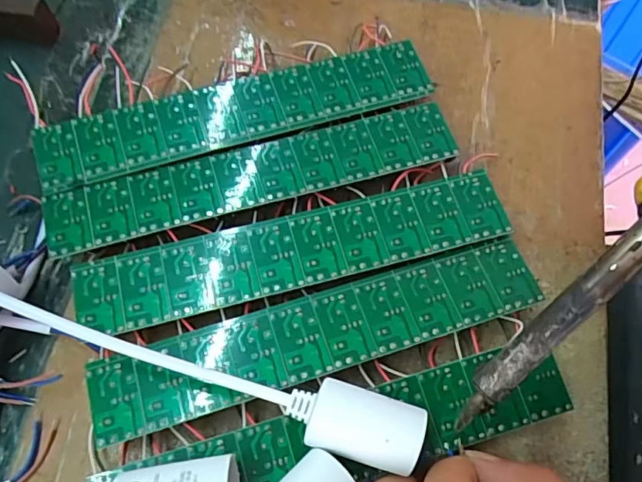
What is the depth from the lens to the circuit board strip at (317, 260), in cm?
23.3
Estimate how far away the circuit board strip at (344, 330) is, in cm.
22.3
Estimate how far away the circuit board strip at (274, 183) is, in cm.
24.8
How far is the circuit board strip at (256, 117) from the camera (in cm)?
26.5
